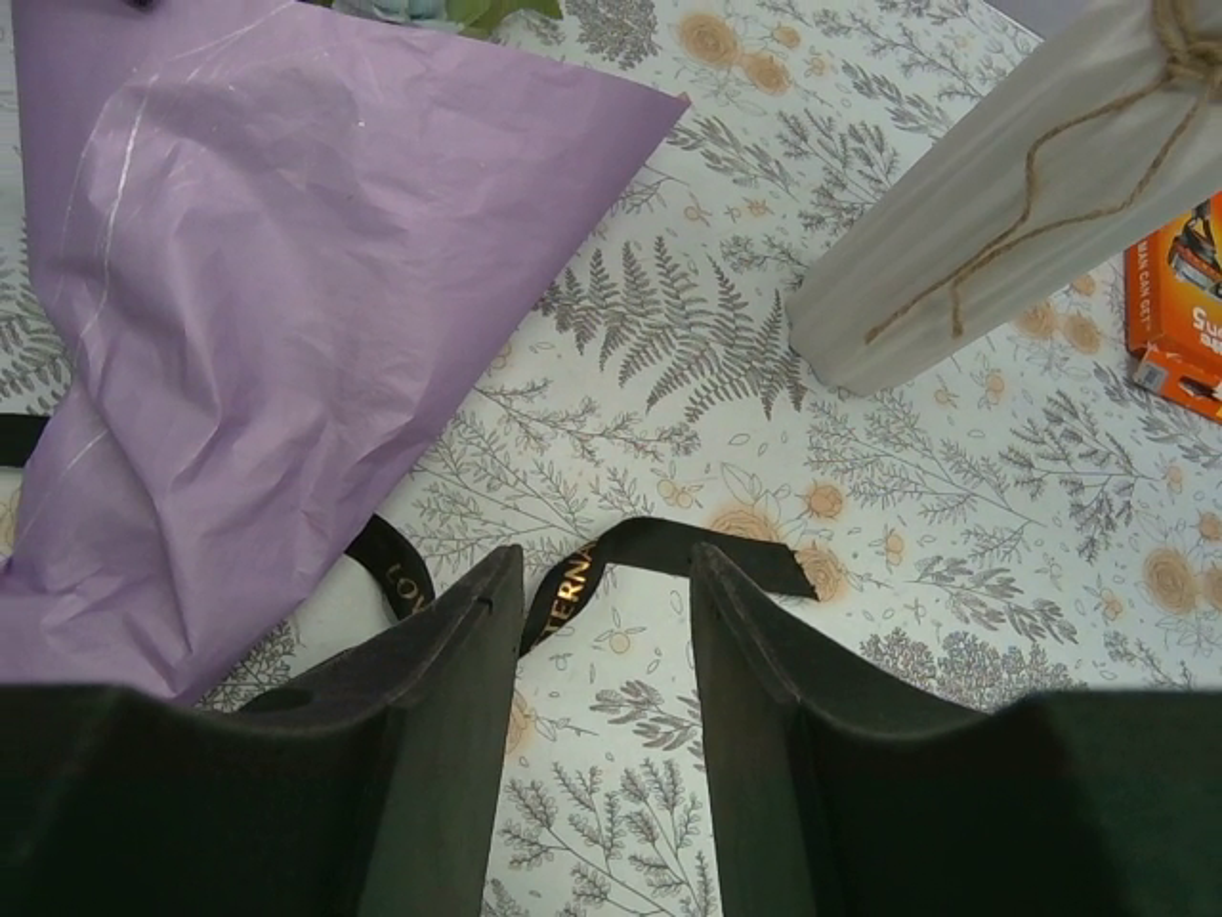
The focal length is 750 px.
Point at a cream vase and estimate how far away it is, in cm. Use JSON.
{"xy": [974, 211], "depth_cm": 28.2}
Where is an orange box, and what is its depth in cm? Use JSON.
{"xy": [1184, 306], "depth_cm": 47.9}
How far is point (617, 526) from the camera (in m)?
0.335
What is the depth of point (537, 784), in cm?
31.1
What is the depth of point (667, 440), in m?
0.372
